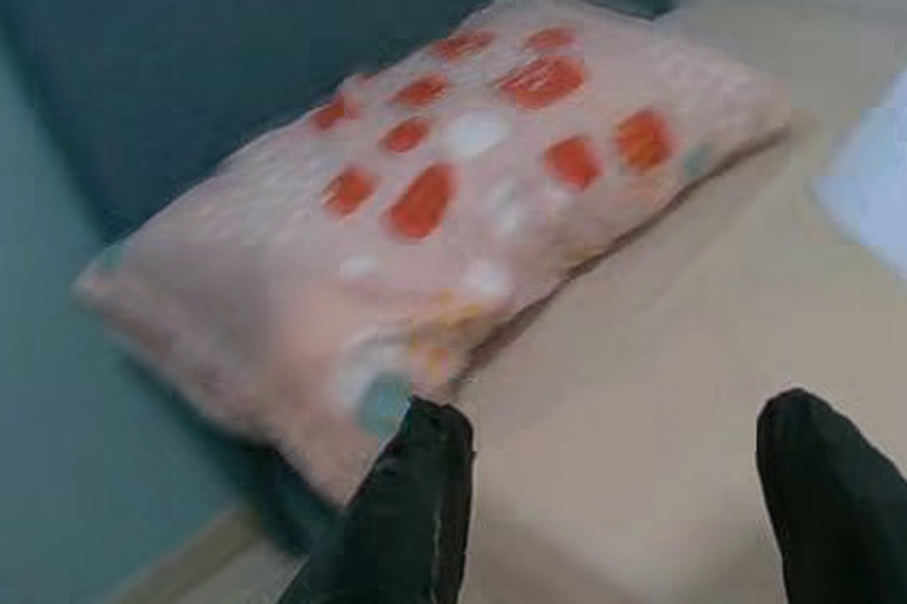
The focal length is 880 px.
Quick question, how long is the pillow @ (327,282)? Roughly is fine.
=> I'd put the pillow @ (327,282) at 56 centimetres.
